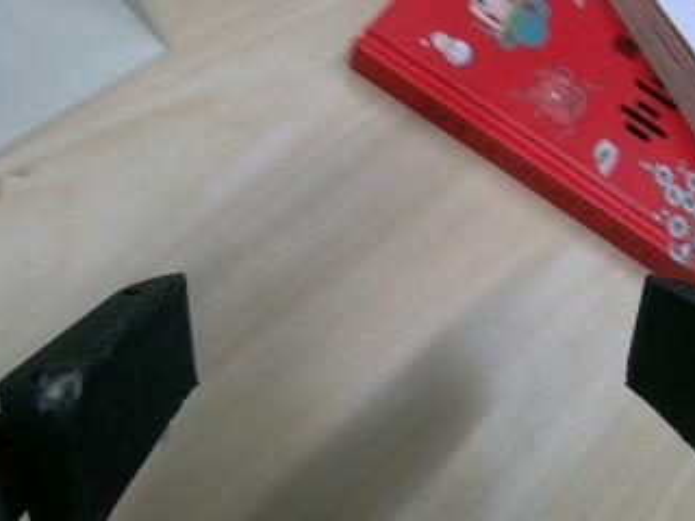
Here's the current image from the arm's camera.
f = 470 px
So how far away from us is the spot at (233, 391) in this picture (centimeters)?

12.0 centimeters.

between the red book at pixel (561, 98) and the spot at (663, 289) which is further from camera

The red book at pixel (561, 98).

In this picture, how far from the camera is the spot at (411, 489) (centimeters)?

11.9 centimeters.

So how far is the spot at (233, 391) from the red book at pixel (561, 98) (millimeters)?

133 millimeters.

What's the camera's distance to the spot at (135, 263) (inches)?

5.0 inches.

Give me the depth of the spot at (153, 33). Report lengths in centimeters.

14.6 centimeters.

